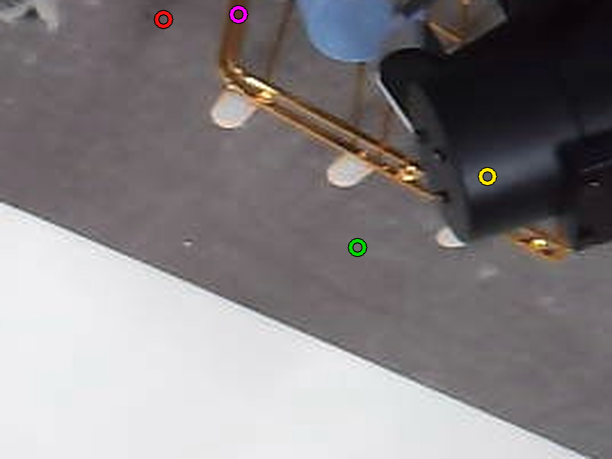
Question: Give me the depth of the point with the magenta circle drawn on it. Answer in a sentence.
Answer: As far as I can tell, the point with the magenta circle drawn on it is 530 millimetres from the camera.

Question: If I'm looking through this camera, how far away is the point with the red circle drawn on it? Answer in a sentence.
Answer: The camera sees the point with the red circle drawn on it at a depth of 697 millimetres.

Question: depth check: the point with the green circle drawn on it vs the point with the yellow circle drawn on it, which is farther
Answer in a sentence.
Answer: Checking the point with the green circle drawn on it against the point with the yellow circle drawn on it, the farther from the camera turns out to be the point with the green circle drawn on it.

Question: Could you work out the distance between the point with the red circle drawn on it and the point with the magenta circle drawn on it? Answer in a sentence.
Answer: The direct distance between the point with the red circle drawn on it and the point with the magenta circle drawn on it works out to 181 millimetres.

